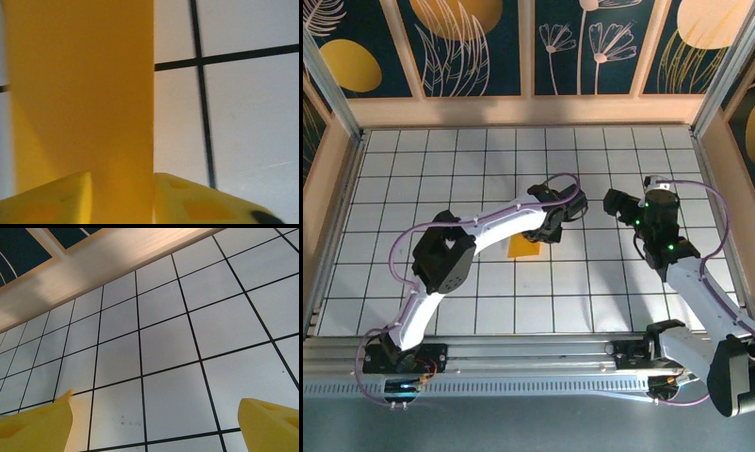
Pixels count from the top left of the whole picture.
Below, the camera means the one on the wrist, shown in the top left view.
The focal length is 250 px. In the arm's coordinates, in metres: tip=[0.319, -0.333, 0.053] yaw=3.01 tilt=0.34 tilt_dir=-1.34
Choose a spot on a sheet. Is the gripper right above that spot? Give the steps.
Sheet: pixel (80, 65)
Where the gripper would land: (130, 145)
Offset right in the picture ≈ -0.027 m
Offset up in the picture ≈ 0.043 m
Picture right, in the arm's axes = (cos(yaw), sin(yaw)) = (cos(3.01), sin(3.01)) = (-0.991, 0.131)
Picture up, in the arm's axes = (-sin(yaw), cos(yaw)) = (-0.131, -0.991)
Move = offset right × picture right + offset up × picture up = -0.027 × (-0.991, 0.131) + 0.043 × (-0.131, -0.991) = (0.021, -0.046) m
Goal = tip + move = (0.319, -0.333) + (0.021, -0.046) = (0.340, -0.379) m
Length of the move = √(0.021² + (-0.046)²) = 0.051 m
Lined up (within 0.02 m)? 0.051 ≥ 0.02, so no
